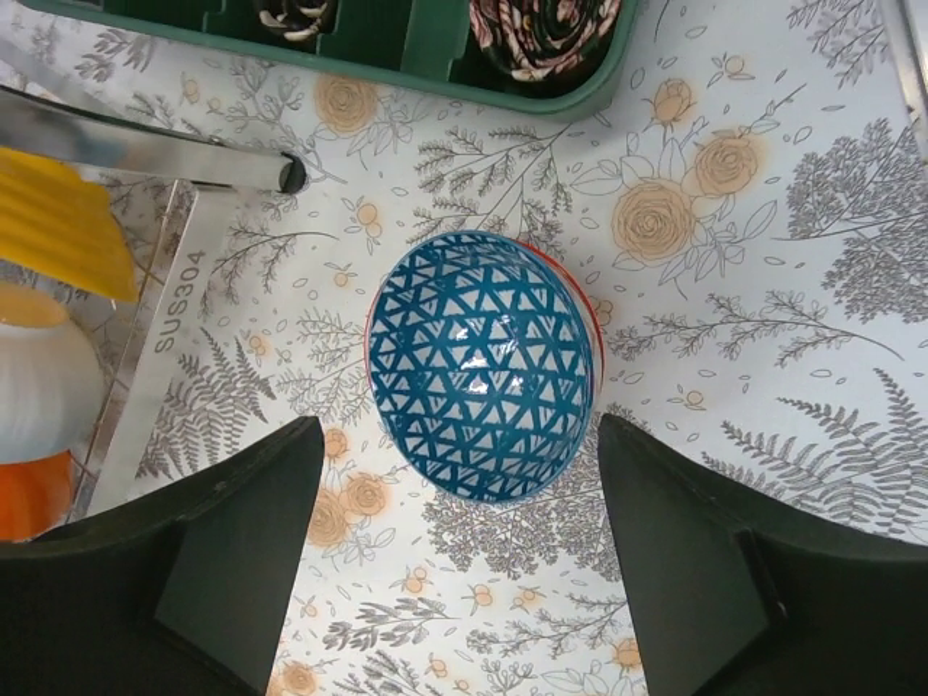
Straight-line distance, gripper fingertips to the blue triangle-patterned bowl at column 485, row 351? 8.5 cm
